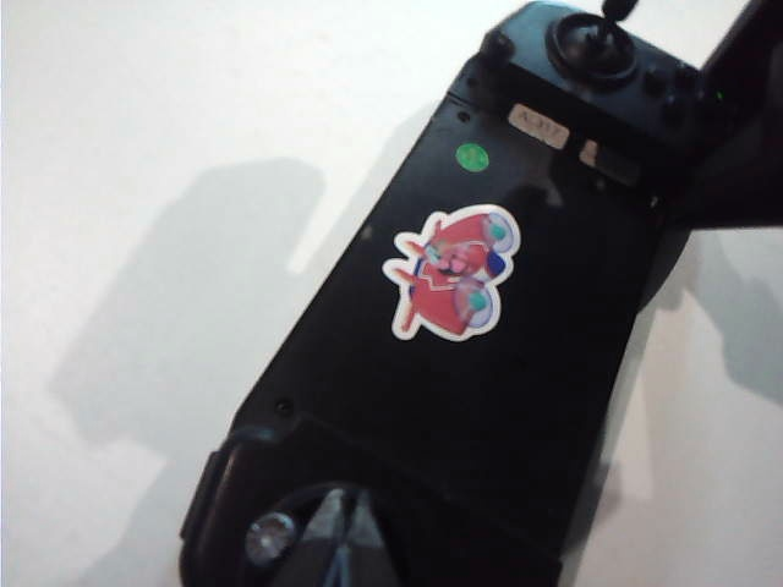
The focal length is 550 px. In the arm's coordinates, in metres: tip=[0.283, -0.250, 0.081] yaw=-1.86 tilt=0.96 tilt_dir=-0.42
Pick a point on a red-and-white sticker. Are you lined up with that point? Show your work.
Red-and-white sticker: at (447, 273)
Spot straight below the gripper: (321, 531)
Error right in the image ≈ 0.026 m
Error up in the image ≈ 0.064 m
Image right, in the arm's axes = (cos(yaw), sin(yaw)) = (cos(-1.86), sin(-1.86)) = (-0.285, -0.958)
Image up, in the arm's axes = (-sin(yaw), cos(yaw)) = (0.958, -0.285)
Move = error right * image right + error up * image up = 0.026 * (-0.285, -0.958) + 0.064 * (0.958, -0.285) = (0.054, -0.043) m
New position = tip + move = (0.283, -0.250) + (0.054, -0.043) = (0.337, -0.293) m
Distance to move = sqrt(0.054^2 + (-0.043)^2) = 0.069 m
Lined up (within 0.02 m)? 0.069 >= 0.02, so no
